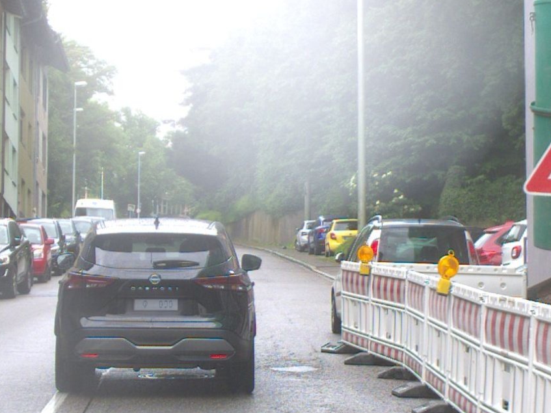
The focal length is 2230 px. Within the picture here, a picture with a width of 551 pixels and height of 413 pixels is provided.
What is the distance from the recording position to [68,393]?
65.7 feet

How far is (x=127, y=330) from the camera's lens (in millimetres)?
19302

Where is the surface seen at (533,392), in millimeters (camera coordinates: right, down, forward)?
(1684, 1209, 14626)

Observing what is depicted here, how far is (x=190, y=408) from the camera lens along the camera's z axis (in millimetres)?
18812

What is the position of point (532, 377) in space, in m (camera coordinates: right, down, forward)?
(1.68, 1.11, 14.68)

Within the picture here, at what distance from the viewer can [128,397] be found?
19428 mm

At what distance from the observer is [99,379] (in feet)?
65.5

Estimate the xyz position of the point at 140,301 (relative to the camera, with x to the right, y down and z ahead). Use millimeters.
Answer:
(-1151, 807, 18978)

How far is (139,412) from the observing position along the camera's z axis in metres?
19.0

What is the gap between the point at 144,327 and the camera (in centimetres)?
1929

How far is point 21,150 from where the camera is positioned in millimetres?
79039

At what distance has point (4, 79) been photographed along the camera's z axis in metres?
73.6
